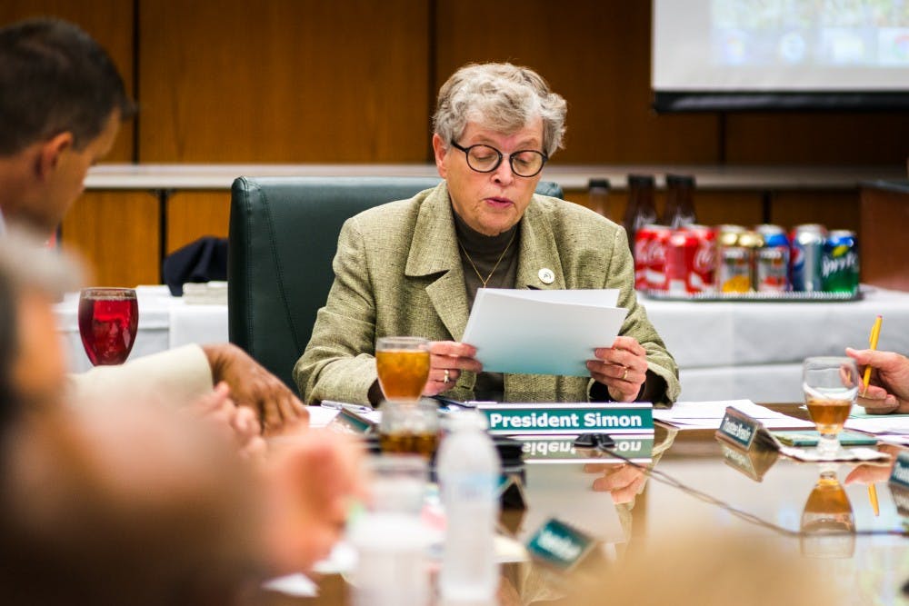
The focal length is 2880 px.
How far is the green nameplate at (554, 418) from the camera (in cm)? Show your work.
Edge pixels: (485, 419), (654, 419)
Actual span ≈ 24.6 cm
Span in pixels = 654 - 485 = 169 px
Distance from the camera = focal length × actual span / span in pixels = 2880 × 24.6 / 169 = 419.2 cm
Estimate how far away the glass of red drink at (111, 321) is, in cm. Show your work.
Edge pixels: (107, 287), (107, 366)
Actual span ≈ 11.8 cm
Span in pixels = 366 - 287 = 79 px
Distance from the camera = focal length × actual span / span in pixels = 2880 × 11.8 / 79 = 430.2 cm
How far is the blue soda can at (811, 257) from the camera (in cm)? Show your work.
Edge pixels: (809, 223), (805, 292)
Actual span ≈ 12.5 cm
Span in pixels = √((809 - 805)² + (292 - 223)²) = 69 px
Distance from the camera = focal length × actual span / span in pixels = 2880 × 12.5 / 69 = 521.7 cm
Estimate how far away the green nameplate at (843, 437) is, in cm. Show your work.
Edge pixels: (775, 438), (876, 439)
Actual span ≈ 14.8 cm
Span in pixels = √((876 - 775)² + (439 - 438)²) = 101 px
Distance from the camera = focal length × actual span / span in pixels = 2880 × 14.8 / 101 = 422.0 cm
